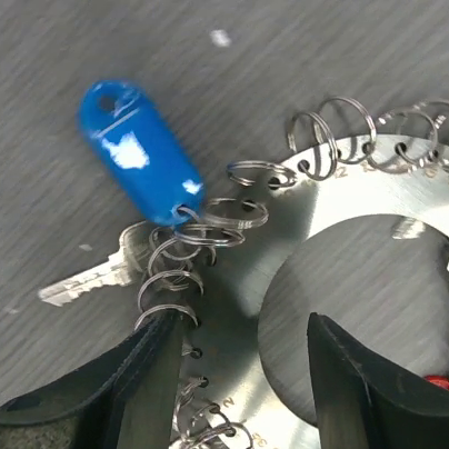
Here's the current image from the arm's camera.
Question: Sweeping sideways from the photo's centre, which direction gets you to the key at [127, 261] before you hit the edge, left or right?
Answer: left

Question: Would turning the camera left reduce the error in centring the key at [127, 261]?
Answer: yes

